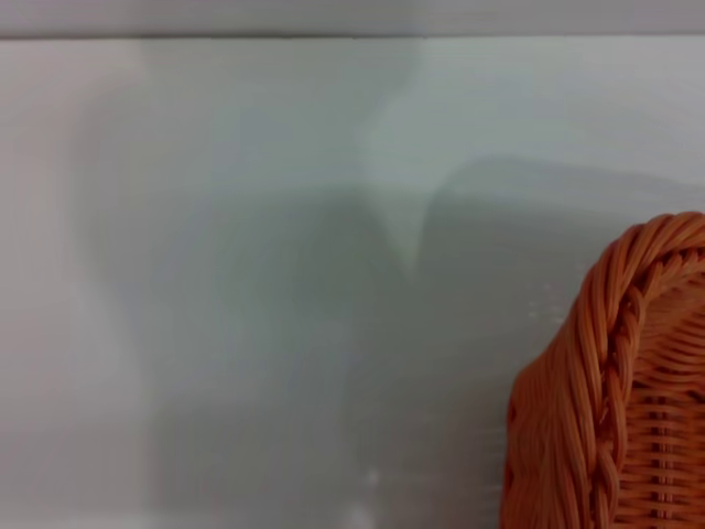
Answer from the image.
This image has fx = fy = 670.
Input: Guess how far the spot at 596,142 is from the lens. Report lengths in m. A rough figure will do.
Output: 0.26 metres.
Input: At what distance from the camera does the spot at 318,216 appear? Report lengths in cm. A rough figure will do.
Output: 24 centimetres.
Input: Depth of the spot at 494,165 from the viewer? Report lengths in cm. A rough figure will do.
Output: 25 centimetres.
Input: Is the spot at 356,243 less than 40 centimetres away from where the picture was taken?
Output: Yes.
